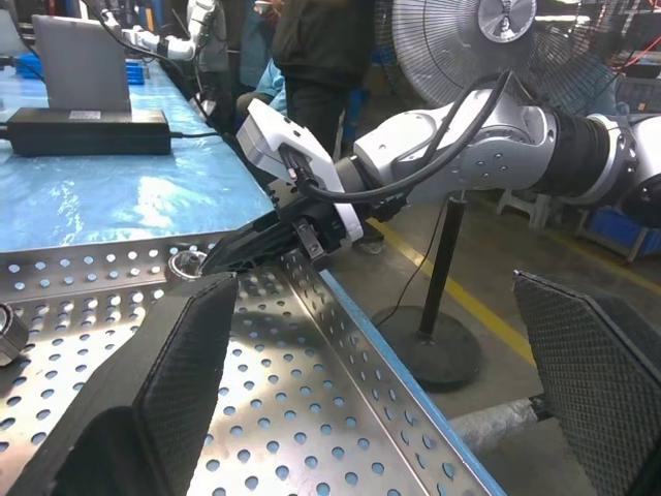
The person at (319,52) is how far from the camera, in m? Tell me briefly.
1.043 m from the camera.

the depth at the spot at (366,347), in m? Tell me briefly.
Estimated at 0.240 m.

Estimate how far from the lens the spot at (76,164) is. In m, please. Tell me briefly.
Maybe 0.564 m.

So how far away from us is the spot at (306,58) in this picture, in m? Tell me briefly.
About 1.056 m from the camera.

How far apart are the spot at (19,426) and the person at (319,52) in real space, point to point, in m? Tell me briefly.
Somewhere around 1.049 m.

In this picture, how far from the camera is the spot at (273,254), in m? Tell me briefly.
Maybe 0.314 m.

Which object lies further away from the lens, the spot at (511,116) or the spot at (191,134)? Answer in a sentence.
The spot at (191,134) is the farther one.

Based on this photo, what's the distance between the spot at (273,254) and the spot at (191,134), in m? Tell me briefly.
Around 0.537 m.

